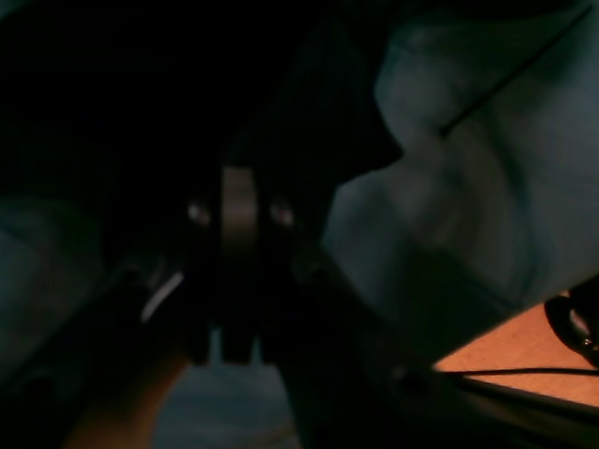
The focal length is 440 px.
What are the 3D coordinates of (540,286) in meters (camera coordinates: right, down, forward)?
(0.145, 0.038, 0.290)

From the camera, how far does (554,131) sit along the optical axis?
31.0 cm

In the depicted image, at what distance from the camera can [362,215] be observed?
10.50 inches

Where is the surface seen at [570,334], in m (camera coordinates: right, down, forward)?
(0.632, 0.262, 1.126)

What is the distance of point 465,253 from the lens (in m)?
0.28

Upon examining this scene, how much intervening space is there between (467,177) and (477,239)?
0.127ft

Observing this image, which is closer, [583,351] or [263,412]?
[263,412]

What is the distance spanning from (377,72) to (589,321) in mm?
1117

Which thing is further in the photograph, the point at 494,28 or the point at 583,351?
the point at 583,351

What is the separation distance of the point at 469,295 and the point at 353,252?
0.07 m

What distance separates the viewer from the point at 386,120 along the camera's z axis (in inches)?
11.05

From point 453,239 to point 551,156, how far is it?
0.294 ft

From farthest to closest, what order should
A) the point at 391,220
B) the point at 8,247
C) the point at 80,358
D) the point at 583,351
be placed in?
1. the point at 583,351
2. the point at 391,220
3. the point at 8,247
4. the point at 80,358

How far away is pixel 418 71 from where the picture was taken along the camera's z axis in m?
0.29

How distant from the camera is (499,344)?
44.38 inches

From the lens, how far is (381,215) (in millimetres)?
270

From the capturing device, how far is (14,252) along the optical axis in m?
0.21

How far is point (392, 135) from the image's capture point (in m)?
0.28

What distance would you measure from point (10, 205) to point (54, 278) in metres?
0.04

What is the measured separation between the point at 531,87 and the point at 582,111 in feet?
0.12

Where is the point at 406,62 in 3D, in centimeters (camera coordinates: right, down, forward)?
(6.5, -10.0, 29.2)

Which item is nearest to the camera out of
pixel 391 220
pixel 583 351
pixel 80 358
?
pixel 80 358
